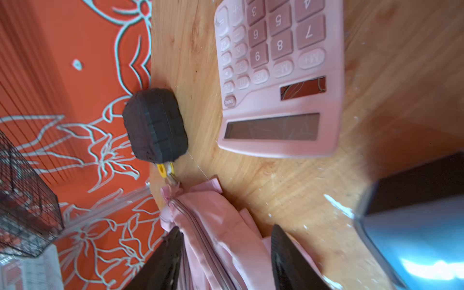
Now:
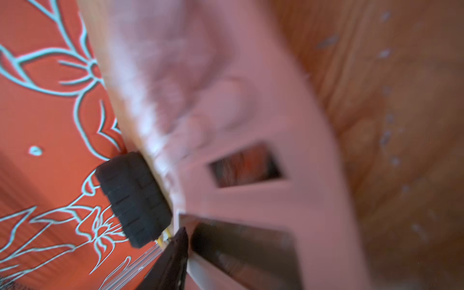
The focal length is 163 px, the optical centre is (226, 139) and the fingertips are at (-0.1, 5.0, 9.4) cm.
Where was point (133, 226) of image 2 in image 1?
[161, 144]
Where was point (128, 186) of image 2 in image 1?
[162, 113]
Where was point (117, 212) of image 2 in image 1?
[150, 130]
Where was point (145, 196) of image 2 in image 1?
[173, 125]
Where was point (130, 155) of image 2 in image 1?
[164, 90]
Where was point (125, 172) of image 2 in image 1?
[161, 102]
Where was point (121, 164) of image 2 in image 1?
[158, 95]
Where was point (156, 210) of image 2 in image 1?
[179, 138]
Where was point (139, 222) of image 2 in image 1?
[166, 142]
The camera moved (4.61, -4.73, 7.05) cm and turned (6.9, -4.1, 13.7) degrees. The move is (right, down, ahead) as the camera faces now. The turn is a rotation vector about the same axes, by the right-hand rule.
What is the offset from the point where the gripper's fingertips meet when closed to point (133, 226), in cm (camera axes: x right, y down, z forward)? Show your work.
Same point in image 1: (161, 144)
Lens distortion: small, but non-square pixels can throw off triangulation
Depth ≈ 23.6 cm
Right of the camera ≈ -13.5 cm
Down from the camera ≈ 11.8 cm
From the fingertips = (right, down, depth) − fingertips = (-13.5, 11.8, 23.6) − (-0.1, 5.0, 9.4) = (-13.4, 6.8, 14.2) cm
Would closing now pinch that exact spot? no
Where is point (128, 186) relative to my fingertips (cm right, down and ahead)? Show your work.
Same point in image 1: (162, 113)
Lens distortion: small
Without the rotation = (162, 113) rotated by (-6.9, 4.1, -13.7) degrees = (174, 147)
Disparity in x = 174 − 128 = 46 px
Pixels from centre = 174 − 226 = -52 px
Depth = (focal length × move right − pixels from centre × move ahead) ÷ disparity = (163 × 4.61 − (-52) × 7.05) ÷ 46 = (751.43 − (-366.6)) ÷ 46 = 1118.03 ÷ 46 = 24.3 cm
Right of the camera ≈ -14.7 cm
Down from the camera ≈ 6.6 cm
From the fingertips = (right, down, depth) − fingertips = (-14.7, 6.6, 24.3) − (-0.1, 5.0, 9.4) = (-14.6, 1.6, 14.9) cm
Would closing now pinch that exact spot? no
